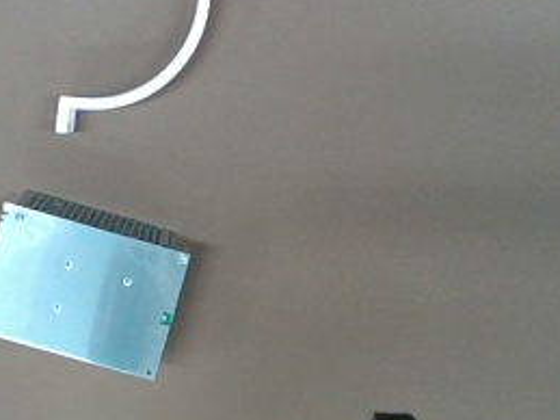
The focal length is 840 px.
Q: Find the box. Give the pixel, then the depth in cm. If it isn't there, say 'missing'.
A: (83, 317), 57.0 centimetres
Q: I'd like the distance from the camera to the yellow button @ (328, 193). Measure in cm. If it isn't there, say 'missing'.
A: missing
Q: Camera-to-spot at (267, 410) range in cm?
A: 64.0
